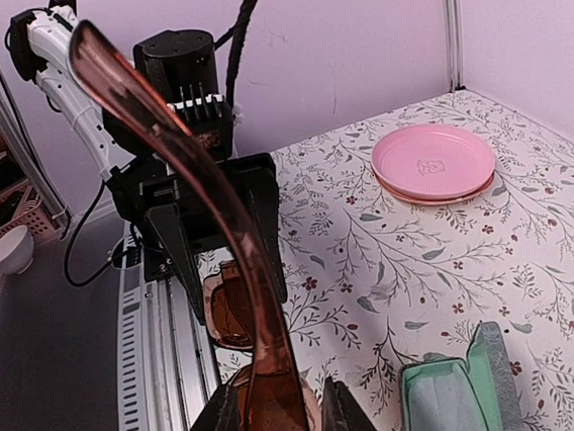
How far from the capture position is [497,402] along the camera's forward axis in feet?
0.605

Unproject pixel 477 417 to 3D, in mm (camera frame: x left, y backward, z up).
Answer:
(-158, -221, -164)

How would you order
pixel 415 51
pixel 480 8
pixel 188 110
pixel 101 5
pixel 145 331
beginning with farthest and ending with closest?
pixel 415 51 > pixel 480 8 > pixel 101 5 > pixel 145 331 > pixel 188 110

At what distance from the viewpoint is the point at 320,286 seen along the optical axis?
40.7 cm

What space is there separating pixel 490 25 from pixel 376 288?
658 millimetres

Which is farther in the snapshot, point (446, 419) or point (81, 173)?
point (81, 173)

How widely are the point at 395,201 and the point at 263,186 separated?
1.042 feet

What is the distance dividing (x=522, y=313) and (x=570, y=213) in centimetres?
20.2

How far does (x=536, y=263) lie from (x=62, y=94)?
2.146 ft

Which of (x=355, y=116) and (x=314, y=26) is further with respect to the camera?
(x=355, y=116)

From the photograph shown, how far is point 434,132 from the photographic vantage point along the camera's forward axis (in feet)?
1.807

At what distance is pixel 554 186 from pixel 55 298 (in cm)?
84.5

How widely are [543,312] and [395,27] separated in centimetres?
66.7

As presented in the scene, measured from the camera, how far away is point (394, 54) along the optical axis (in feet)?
2.395

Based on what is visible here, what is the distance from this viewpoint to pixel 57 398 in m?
0.339

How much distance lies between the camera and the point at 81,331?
424 millimetres

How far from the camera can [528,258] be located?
355 millimetres

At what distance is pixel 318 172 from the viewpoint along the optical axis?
23.47 inches

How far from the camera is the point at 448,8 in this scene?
677 mm

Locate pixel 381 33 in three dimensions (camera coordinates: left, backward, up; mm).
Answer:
(-217, -691, 411)

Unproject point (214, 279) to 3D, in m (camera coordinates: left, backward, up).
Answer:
(0.044, -0.207, -0.040)

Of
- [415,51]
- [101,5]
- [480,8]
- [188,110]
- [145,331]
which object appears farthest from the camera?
[415,51]
